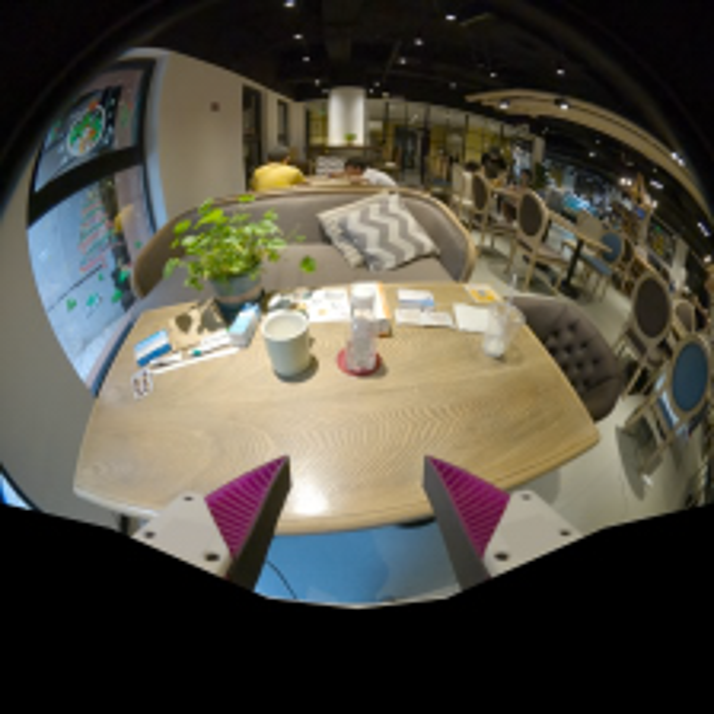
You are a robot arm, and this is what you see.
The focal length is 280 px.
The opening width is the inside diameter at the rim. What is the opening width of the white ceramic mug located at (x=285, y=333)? 7.7 centimeters
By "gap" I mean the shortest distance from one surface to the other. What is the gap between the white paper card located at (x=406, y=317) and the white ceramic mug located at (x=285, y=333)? 23.5 centimeters
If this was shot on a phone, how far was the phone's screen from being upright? 45 deg
